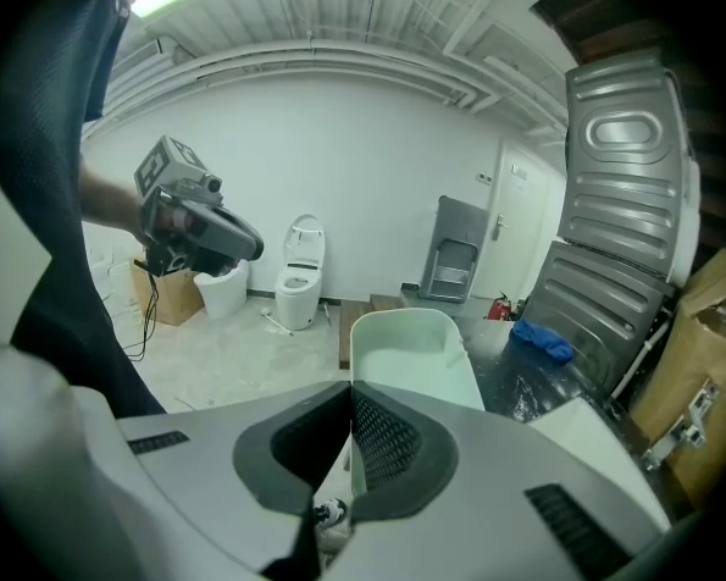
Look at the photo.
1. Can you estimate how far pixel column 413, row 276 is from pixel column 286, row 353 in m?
approx. 1.60 m
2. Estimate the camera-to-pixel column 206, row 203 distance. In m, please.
approx. 0.18 m
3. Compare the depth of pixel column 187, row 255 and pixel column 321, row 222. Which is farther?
pixel column 321, row 222
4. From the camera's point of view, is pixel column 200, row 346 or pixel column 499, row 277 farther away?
pixel column 499, row 277
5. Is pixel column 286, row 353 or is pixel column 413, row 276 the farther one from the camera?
pixel column 413, row 276
